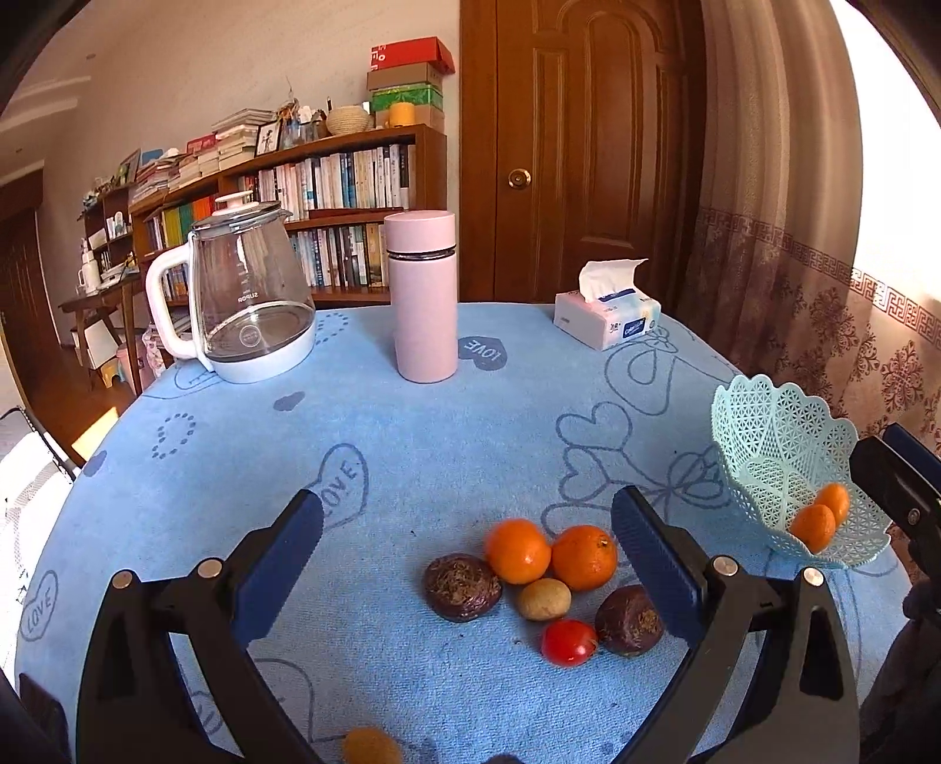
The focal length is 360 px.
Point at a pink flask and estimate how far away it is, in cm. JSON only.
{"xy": [419, 237], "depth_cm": 28.3}
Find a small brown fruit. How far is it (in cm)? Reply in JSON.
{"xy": [547, 597], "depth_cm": 15.9}
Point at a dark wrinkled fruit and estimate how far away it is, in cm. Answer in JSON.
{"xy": [462, 587], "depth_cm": 16.5}
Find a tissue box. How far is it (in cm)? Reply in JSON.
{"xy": [606, 322], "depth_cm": 39.9}
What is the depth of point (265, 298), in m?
0.343
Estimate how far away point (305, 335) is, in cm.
38.8
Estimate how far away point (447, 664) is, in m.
0.144
